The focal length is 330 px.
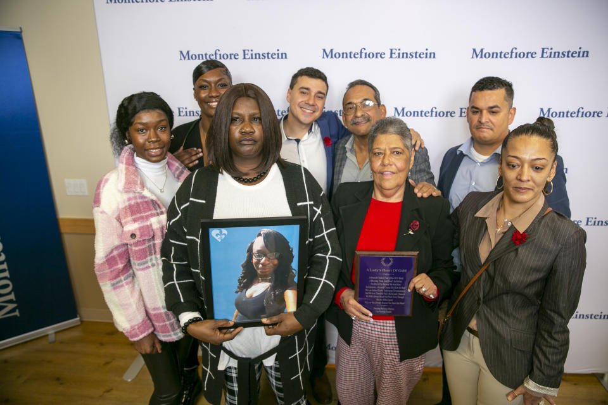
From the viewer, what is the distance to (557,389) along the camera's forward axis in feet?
5.08

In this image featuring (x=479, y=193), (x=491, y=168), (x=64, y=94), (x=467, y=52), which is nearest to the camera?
(x=479, y=193)

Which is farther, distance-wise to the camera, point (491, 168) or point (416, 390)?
point (416, 390)

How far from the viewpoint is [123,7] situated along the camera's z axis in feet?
9.28

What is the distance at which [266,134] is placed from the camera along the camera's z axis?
4.86 ft

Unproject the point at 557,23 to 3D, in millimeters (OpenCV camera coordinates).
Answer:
(1976, -1397, 2541)

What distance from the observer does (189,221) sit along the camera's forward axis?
150 cm

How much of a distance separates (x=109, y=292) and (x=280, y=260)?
3.52 feet

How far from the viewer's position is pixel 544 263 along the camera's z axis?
1459 millimetres

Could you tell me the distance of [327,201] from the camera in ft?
5.48

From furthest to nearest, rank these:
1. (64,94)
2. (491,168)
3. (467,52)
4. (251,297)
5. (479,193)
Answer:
1. (64,94)
2. (467,52)
3. (491,168)
4. (479,193)
5. (251,297)

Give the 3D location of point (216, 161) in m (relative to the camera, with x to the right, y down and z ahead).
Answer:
(-0.41, -0.19, 1.53)

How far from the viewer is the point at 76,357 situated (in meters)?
3.16

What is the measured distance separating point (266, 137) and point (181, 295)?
889 mm

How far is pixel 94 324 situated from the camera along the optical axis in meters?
3.65

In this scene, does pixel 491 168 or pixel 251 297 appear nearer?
pixel 251 297

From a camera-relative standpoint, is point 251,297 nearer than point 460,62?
Yes

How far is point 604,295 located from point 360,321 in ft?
8.56

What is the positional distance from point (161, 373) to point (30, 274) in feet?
7.16

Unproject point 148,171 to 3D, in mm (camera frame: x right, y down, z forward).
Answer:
(-937, -185, 1960)

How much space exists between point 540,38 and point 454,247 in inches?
77.8

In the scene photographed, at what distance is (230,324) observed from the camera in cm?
152

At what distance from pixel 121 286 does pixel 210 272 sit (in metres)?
0.73
